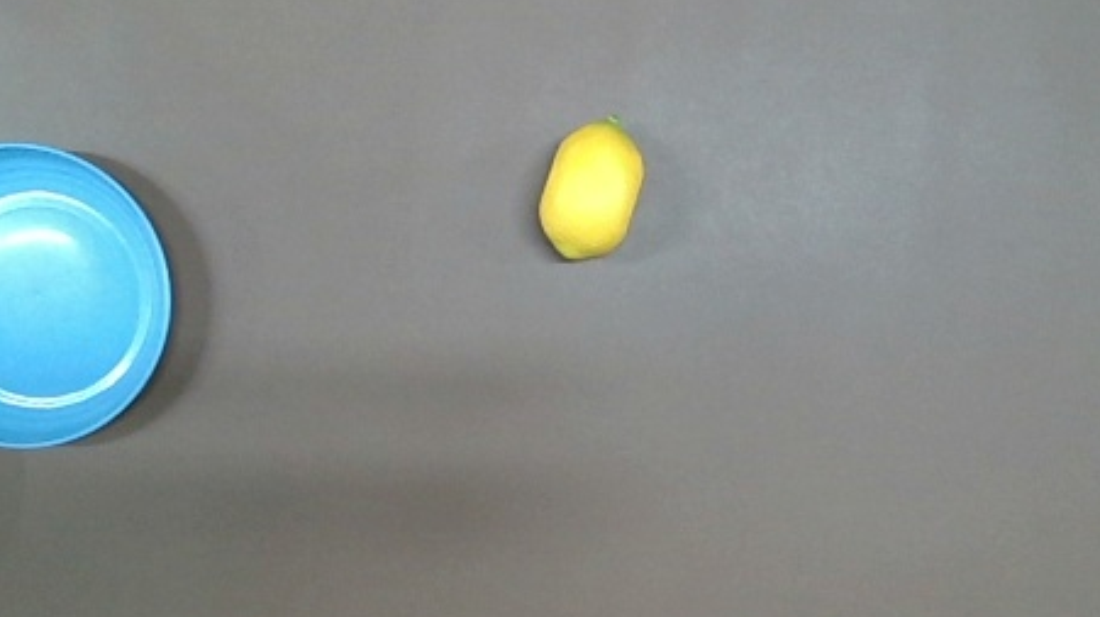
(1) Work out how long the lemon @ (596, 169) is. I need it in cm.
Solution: I'd say 9cm.
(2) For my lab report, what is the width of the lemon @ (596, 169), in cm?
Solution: Maybe 5cm.
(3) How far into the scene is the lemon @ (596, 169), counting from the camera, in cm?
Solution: Maybe 56cm.
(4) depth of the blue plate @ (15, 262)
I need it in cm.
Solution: Around 62cm.
